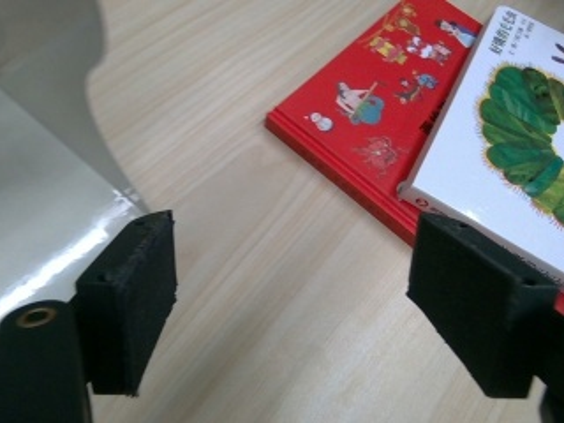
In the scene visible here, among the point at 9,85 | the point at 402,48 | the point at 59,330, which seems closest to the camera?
the point at 59,330

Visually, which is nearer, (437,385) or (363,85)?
(437,385)

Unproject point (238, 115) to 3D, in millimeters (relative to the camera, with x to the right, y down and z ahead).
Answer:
(-26, -57, 227)

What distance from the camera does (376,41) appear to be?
0.254m

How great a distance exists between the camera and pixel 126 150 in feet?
0.676

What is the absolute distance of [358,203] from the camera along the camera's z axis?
0.709 ft

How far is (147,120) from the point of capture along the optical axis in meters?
0.215

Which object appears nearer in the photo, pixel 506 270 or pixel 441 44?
pixel 506 270

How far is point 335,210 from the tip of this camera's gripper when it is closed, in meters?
0.103

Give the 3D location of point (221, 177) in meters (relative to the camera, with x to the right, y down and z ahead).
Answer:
(-0.034, -0.019, 0.209)

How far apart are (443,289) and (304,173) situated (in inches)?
5.39

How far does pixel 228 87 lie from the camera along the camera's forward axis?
234 mm

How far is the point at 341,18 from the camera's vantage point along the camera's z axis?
0.275m

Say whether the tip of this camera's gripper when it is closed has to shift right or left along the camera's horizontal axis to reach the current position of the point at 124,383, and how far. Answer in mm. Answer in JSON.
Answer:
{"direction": "left", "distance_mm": 33}

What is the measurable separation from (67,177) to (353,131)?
6.20 inches

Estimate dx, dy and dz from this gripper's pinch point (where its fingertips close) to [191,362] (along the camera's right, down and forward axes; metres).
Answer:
(-0.044, 0.061, 0.057)

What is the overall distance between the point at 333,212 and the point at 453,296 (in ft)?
0.418

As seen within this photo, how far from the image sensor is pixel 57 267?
0.572ft

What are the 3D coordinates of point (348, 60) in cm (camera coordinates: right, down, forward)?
(4.1, -9.5, 24.4)

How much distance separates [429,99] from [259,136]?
10.8 centimetres

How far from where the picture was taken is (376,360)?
18.5 centimetres

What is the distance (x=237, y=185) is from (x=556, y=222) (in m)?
0.166

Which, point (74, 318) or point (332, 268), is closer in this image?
point (74, 318)

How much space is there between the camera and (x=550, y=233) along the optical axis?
19.9 cm

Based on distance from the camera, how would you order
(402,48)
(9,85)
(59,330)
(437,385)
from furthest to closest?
1. (402,48)
2. (9,85)
3. (437,385)
4. (59,330)

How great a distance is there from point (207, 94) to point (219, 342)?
14.3 centimetres

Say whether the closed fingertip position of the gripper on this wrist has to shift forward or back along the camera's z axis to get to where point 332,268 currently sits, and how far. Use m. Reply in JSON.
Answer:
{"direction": "forward", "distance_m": 0.086}
